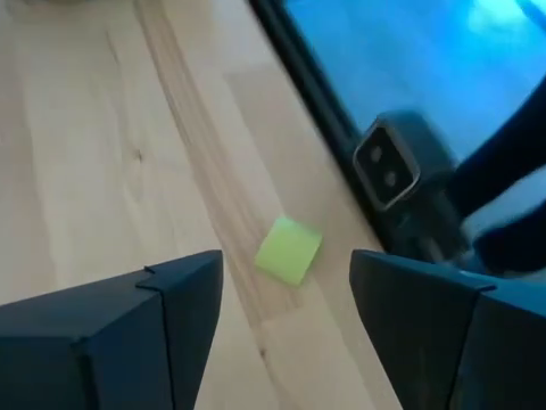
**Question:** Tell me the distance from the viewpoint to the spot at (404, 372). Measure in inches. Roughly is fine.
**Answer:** 3

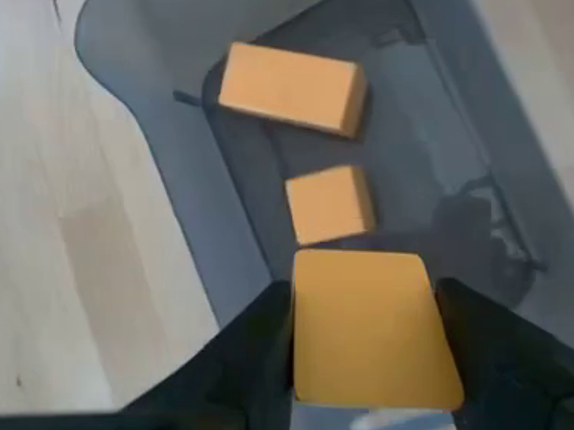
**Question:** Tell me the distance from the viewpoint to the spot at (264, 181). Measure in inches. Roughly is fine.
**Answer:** 10

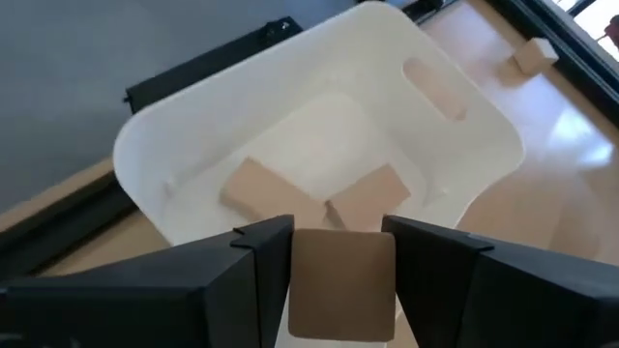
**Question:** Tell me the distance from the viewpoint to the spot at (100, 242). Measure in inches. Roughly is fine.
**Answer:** 7

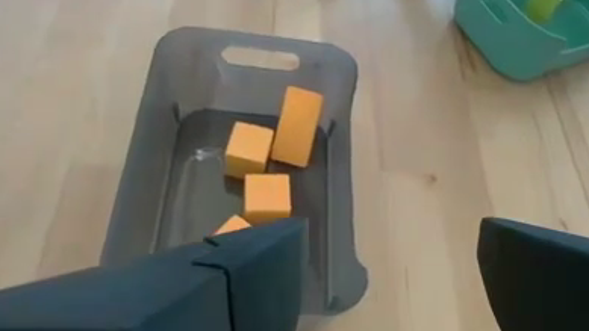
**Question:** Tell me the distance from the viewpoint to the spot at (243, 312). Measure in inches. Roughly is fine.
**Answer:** 3

